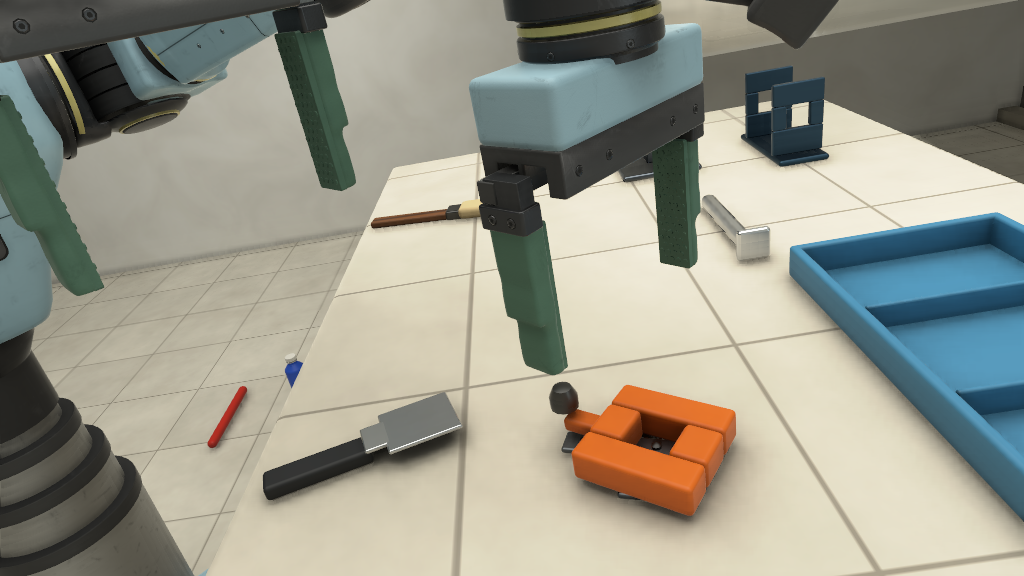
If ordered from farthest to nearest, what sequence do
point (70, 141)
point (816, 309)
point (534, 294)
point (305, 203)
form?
point (305, 203), point (70, 141), point (816, 309), point (534, 294)

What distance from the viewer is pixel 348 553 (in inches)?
14.44

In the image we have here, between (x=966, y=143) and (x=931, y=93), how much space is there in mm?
293

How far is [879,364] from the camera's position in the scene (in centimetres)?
42.4

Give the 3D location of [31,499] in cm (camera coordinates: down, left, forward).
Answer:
(20.9, 47.5, 65.0)

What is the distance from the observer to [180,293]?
9.592ft

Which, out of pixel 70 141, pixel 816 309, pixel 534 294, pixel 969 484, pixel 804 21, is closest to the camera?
pixel 804 21

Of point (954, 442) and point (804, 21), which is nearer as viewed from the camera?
point (804, 21)

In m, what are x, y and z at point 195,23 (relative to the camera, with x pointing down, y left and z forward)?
(-0.101, 0.120, 0.250)

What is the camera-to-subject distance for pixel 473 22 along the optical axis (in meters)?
2.839

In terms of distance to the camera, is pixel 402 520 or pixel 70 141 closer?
pixel 402 520

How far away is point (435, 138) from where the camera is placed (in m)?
3.059

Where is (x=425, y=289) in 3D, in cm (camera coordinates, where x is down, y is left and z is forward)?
(0.1, 8.6, 65.4)

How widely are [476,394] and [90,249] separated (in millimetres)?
3465

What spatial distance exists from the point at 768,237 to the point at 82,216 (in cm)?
348.3

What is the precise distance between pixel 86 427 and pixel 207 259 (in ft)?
8.959

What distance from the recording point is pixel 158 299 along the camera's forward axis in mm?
2905

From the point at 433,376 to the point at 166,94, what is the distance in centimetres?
40.2

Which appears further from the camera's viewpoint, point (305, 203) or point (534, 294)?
point (305, 203)

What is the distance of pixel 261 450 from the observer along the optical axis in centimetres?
179.9

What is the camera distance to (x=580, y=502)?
371 mm

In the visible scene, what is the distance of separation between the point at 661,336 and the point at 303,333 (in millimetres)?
2065

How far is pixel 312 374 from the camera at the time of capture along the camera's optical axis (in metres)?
0.545
